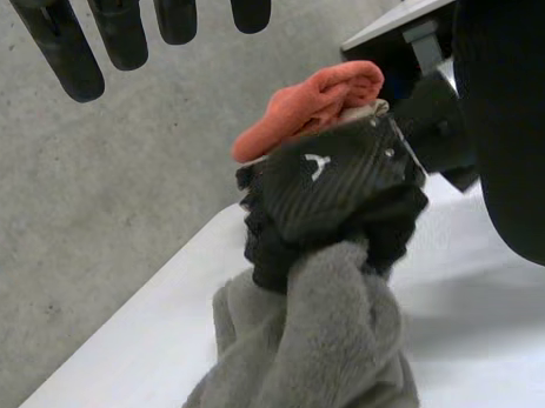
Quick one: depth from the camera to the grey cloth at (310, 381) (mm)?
Around 260 millimeters.
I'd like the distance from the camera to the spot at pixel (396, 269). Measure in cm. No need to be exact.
Around 48 centimeters.
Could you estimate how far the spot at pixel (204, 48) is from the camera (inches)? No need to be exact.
Around 43 inches.
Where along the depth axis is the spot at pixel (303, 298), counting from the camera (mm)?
Around 265 millimeters.
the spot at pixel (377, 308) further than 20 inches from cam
No.
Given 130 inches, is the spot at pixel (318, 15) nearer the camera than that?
Yes.
